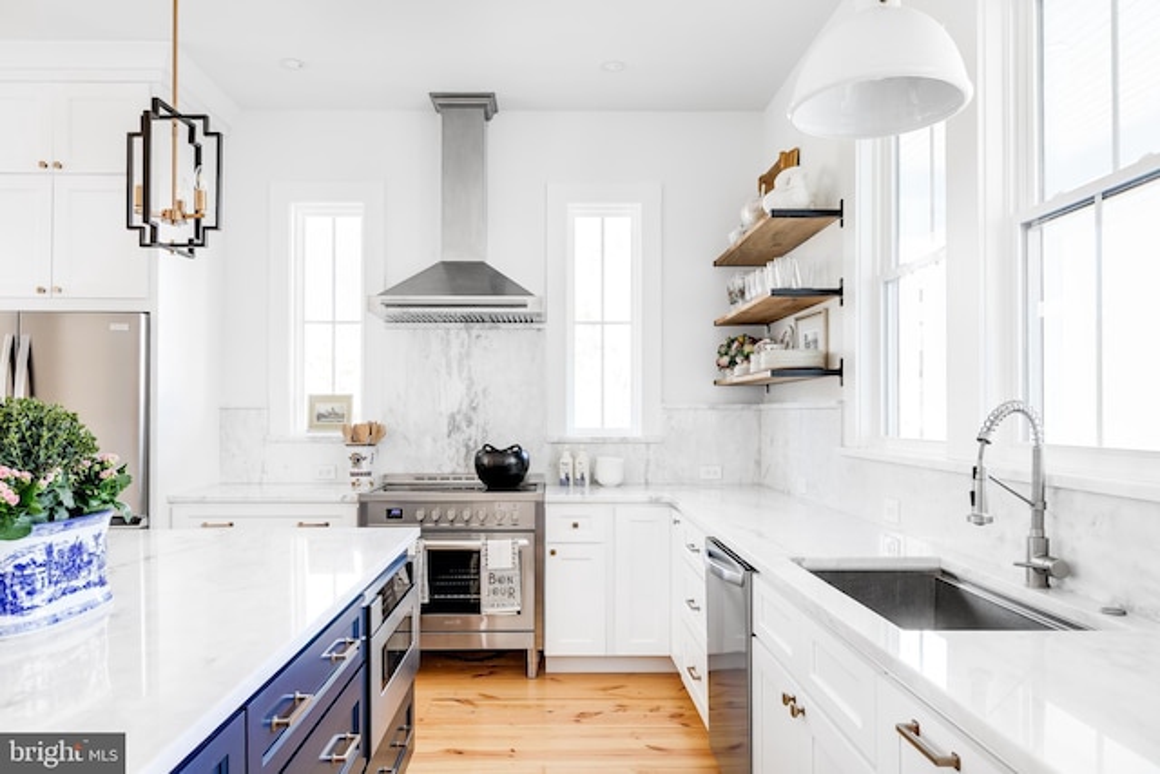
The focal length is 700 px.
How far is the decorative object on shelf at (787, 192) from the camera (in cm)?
303.1
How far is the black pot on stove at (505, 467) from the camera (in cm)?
362.9
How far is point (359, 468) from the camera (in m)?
3.795
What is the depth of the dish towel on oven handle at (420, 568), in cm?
344.5
